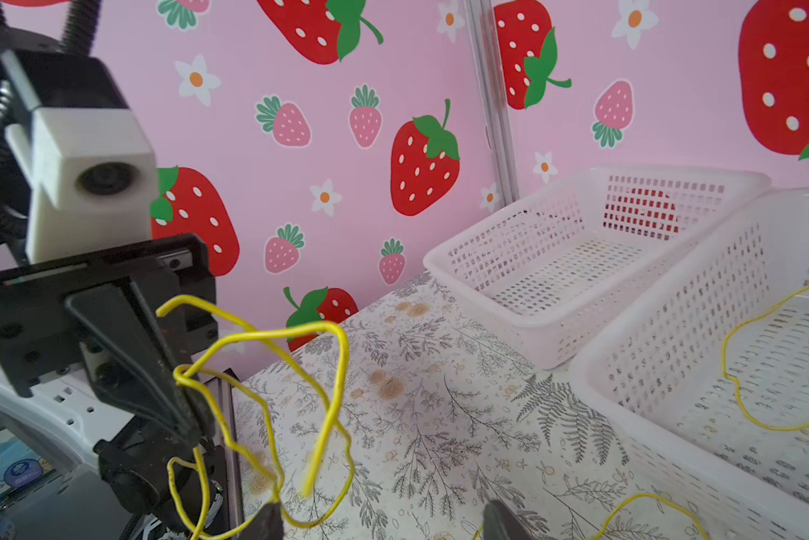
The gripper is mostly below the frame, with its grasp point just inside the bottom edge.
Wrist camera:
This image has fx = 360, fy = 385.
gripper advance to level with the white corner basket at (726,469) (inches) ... 3.2
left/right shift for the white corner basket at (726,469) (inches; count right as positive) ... +7.7
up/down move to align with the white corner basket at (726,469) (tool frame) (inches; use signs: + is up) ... -3.0
